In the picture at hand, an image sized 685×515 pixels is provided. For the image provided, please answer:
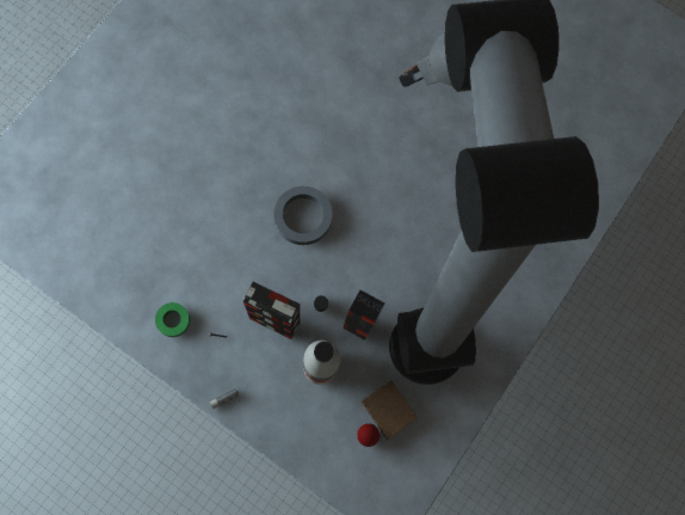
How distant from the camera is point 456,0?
1.639m

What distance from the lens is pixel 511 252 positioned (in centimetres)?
84.4

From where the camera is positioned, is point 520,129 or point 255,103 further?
point 255,103

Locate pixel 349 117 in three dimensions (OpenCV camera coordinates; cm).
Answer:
(1.3, -27.1, 156.7)

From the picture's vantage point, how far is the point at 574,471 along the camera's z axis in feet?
6.837

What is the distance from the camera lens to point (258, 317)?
1383 millimetres

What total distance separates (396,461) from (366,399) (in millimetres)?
120

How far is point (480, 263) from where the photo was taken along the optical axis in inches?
35.29

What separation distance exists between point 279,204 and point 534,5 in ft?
2.211

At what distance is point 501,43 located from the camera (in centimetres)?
91.2

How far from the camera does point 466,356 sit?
4.349 ft

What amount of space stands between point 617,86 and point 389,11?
0.478 m

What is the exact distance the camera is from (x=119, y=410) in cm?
206.2

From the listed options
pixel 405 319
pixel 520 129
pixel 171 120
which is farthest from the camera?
pixel 171 120

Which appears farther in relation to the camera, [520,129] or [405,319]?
[405,319]

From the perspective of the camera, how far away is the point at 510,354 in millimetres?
1473

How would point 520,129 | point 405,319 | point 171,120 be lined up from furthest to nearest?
1. point 171,120
2. point 405,319
3. point 520,129

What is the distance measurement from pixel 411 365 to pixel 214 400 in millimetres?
357

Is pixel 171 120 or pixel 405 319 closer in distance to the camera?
pixel 405 319

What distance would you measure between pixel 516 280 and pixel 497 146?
75.9 centimetres

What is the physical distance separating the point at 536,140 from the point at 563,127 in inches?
32.90

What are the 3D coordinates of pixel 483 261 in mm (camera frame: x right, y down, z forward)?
(154, 4, 886)

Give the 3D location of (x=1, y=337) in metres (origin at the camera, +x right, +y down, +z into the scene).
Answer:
(-0.884, 0.208, 2.090)
